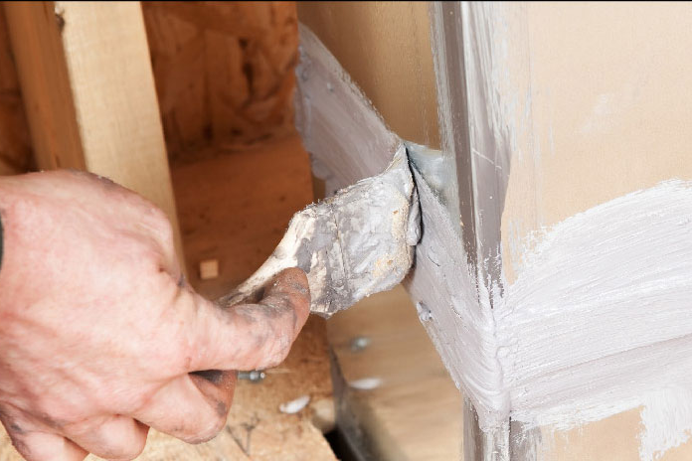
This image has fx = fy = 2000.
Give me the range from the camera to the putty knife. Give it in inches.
39.3 inches
